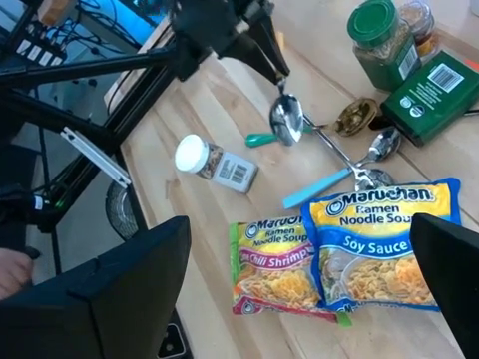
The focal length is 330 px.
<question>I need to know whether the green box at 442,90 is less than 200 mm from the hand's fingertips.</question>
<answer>no</answer>
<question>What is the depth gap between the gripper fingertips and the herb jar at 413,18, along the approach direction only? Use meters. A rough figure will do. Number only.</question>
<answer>0.26</answer>
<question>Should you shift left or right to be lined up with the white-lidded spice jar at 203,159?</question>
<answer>left</answer>
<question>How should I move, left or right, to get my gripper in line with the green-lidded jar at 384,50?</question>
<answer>right</answer>
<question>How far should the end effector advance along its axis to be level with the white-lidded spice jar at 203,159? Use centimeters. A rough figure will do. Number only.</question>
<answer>26</answer>
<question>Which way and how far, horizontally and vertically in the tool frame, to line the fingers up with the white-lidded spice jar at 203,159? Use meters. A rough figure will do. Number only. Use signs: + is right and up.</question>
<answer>(-0.10, -0.05)</answer>
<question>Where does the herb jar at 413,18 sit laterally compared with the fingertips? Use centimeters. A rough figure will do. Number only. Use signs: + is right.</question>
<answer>+12</answer>
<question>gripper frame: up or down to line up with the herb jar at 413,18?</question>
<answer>up</answer>
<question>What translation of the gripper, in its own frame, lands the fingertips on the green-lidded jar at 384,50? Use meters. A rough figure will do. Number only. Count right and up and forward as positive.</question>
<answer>(+0.09, +0.06, +0.22)</answer>
